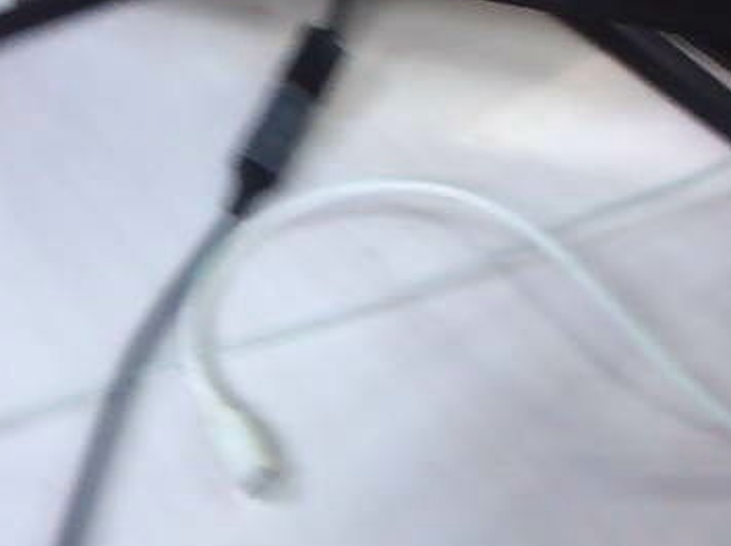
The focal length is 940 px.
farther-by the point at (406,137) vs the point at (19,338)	5.3 centimetres
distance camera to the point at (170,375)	31.6 centimetres
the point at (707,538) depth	27.1 centimetres
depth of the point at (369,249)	34.6 centimetres
